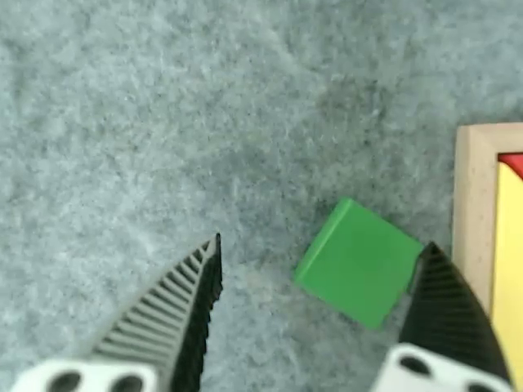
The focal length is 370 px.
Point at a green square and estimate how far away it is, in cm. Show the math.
Location: (358, 263)
Edge pixels: (317, 237), (403, 292)
Apparent span = sqrt((403 - 317)**2 + (292 - 237)**2) = 102 px
Real span ~ 3.4 cm
Distance from the camera = focal length * real span / apparent span = 370 * 3.4 / 102 = 12.3 cm
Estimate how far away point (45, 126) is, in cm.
11.6
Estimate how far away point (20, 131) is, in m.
0.115
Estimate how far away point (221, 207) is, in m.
0.123
